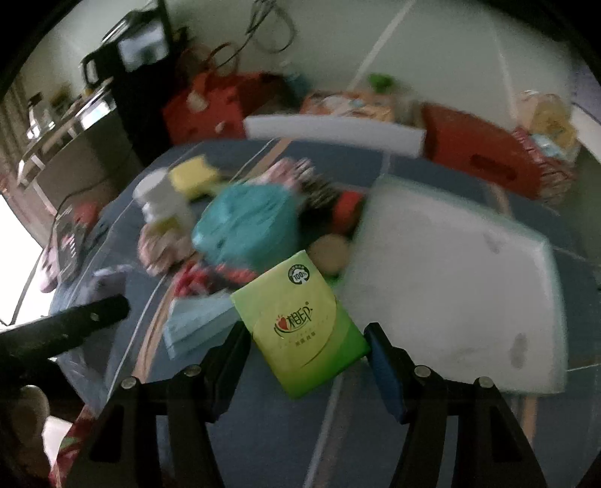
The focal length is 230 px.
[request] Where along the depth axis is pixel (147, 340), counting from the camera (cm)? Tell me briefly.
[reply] The distance between the lens and pixel (147, 340) is 20.6 centimeters.
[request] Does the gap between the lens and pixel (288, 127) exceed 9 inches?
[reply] yep
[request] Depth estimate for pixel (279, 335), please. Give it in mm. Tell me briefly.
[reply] Pixel (279, 335) is at a depth of 105 millimeters.
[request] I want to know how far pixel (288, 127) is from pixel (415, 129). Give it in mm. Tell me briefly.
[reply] The straight-line distance between pixel (288, 127) and pixel (415, 129) is 265 millimeters.
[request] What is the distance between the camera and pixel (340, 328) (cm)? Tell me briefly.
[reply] Pixel (340, 328) lies at roughly 10.6 centimeters from the camera.
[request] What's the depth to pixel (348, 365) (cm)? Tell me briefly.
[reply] The z-distance from the camera to pixel (348, 365) is 10.1 centimeters.
